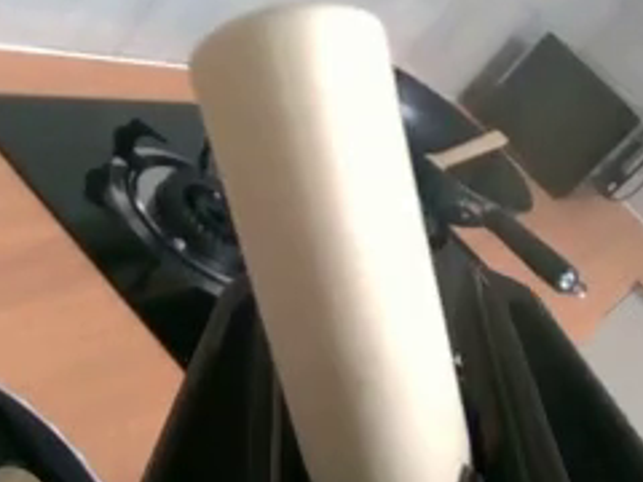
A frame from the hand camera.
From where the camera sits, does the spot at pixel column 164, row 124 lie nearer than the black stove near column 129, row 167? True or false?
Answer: false
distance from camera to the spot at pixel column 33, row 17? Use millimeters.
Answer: 885 mm
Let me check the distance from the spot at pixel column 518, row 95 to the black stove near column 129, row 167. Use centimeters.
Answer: 114.4 cm
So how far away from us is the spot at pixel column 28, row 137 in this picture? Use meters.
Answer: 0.773 m
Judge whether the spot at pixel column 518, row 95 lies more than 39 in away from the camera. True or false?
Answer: true
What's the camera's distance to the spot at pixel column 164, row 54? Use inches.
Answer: 42.3 in
